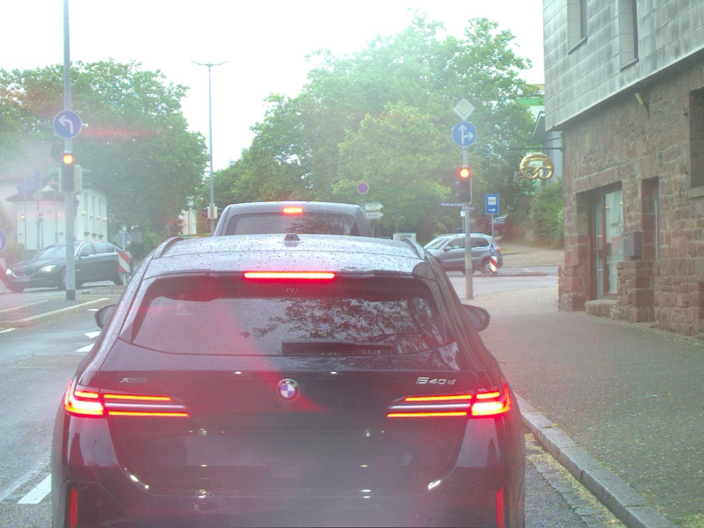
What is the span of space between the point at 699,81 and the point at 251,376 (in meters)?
14.9

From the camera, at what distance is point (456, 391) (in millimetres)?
5371

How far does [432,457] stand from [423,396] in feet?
0.71

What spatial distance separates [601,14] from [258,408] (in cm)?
1906

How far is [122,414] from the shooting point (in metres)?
5.33

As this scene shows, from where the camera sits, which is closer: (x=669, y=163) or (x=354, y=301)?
(x=354, y=301)

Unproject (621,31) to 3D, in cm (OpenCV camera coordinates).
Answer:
(396, -339, 2212)

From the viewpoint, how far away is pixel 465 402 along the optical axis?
5323 millimetres

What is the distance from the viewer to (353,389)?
5.28m

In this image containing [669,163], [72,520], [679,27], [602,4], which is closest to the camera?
[72,520]

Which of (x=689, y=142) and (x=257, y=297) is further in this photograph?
(x=689, y=142)

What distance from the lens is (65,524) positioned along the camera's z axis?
529 centimetres

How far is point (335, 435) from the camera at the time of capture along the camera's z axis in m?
5.26

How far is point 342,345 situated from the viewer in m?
5.32

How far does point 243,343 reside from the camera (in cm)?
533

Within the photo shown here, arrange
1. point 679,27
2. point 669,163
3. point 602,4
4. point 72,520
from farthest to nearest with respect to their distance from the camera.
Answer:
1. point 602,4
2. point 669,163
3. point 679,27
4. point 72,520

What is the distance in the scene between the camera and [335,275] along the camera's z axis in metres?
5.31

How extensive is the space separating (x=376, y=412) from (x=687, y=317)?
1485 cm

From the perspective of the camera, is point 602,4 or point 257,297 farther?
point 602,4

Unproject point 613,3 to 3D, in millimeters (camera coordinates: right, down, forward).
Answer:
(3930, -3892, 22670)

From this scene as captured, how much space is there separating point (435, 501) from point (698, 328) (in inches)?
565

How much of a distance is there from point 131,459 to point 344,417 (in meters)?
0.76

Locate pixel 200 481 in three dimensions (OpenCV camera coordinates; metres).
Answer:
(-0.54, 0.76, 5.33)
